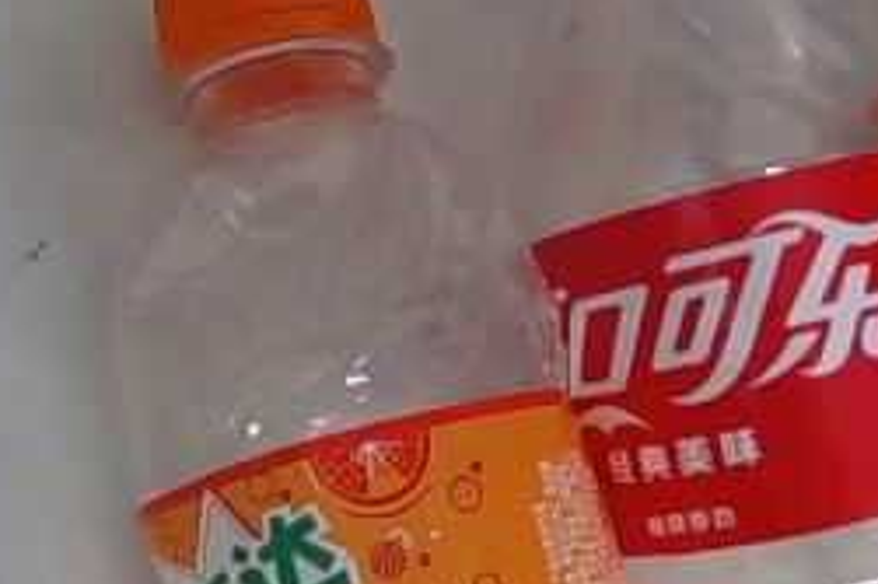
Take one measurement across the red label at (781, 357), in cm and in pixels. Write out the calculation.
Actual size ≈ 4.4 cm
Edge pixels: (740, 182), (822, 526)
Size in the image = √((822 - 740)² + (526 - 182)²) = 354 px
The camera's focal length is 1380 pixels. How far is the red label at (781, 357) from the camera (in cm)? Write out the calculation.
Depth = focal length × actual size / size in the image = 1380 × 4.4 / 354 = 17.2 cm
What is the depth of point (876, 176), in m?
0.180
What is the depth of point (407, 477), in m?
0.157
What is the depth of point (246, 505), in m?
0.155
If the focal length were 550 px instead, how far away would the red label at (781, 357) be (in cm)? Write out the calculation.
Depth = focal length × actual size / size in the image = 550 × 4.4 / 354 = 6.8 cm
